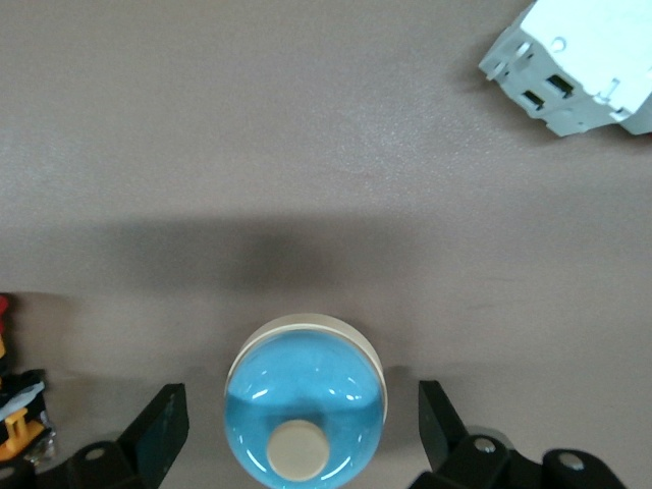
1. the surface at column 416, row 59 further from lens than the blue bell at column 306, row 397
Yes.
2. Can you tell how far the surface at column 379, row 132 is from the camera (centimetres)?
14.9 centimeters.
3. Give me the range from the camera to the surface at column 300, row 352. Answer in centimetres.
13.0 centimeters.
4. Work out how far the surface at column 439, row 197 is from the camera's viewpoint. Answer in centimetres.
15.1 centimeters.
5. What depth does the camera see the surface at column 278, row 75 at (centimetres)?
14.7 centimeters.
